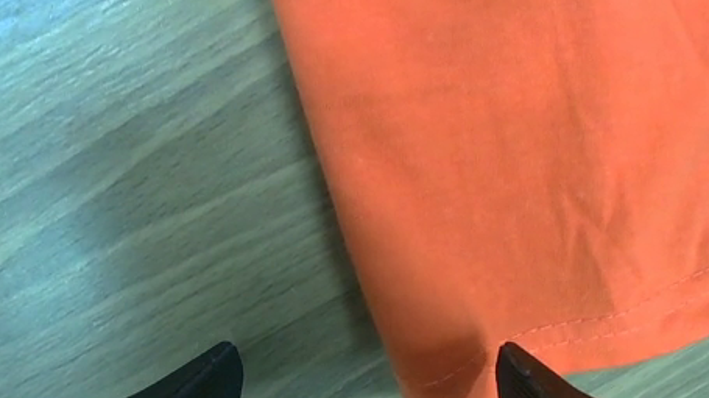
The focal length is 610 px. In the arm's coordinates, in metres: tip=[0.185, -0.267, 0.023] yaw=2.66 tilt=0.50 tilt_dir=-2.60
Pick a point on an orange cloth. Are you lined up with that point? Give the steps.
Orange cloth: at (592, 114)
Spot straight below the gripper: (353, 332)
Offset right in the picture ≈ 0.059 m
Offset up in the picture ≈ 0.053 m
Picture right, in the arm's axes = (cos(yaw), sin(yaw)) = (cos(2.66), sin(2.66)) = (-0.886, 0.463)
Picture up, in the arm's axes = (-sin(yaw), cos(yaw)) = (-0.463, -0.886)
Move = offset right × picture right + offset up × picture up = 0.059 × (-0.886, 0.463) + 0.053 × (-0.463, -0.886) = (-0.077, -0.020) m
Goal = tip + move = (0.185, -0.267) + (-0.077, -0.020) = (0.108, -0.287) m
Length of the move = √((-0.077)² + (-0.020)²) = 0.080 m
Lined up (within 0.02 m)? 0.080 ≥ 0.02, so no
